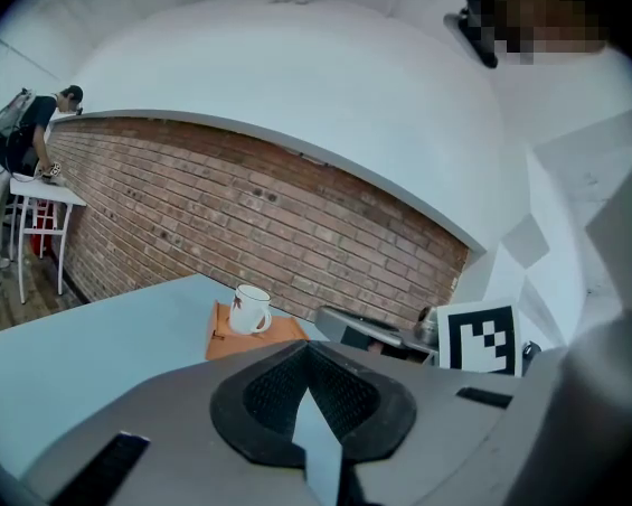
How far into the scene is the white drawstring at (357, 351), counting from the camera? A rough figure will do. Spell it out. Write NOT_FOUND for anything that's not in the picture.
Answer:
NOT_FOUND
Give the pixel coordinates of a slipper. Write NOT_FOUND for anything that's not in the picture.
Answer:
NOT_FOUND
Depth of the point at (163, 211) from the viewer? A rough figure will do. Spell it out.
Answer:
sixty-three centimetres
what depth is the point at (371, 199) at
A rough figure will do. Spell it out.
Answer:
seventy-three centimetres
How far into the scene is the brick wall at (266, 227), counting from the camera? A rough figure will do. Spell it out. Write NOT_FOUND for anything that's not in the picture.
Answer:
sixty-eight centimetres
